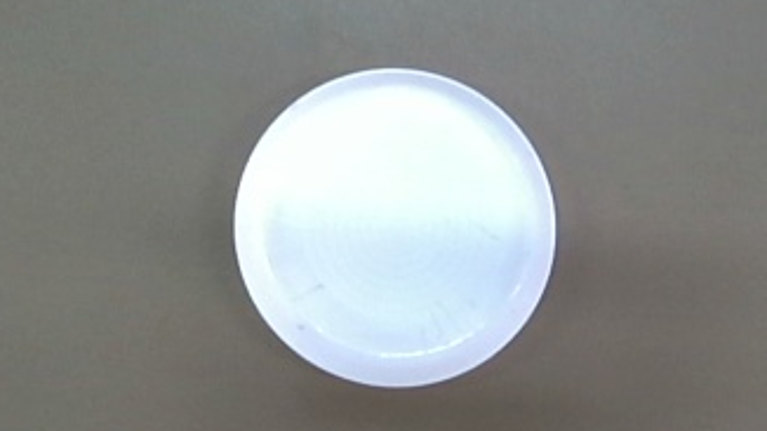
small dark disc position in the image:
not visible
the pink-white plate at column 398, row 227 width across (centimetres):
18.7
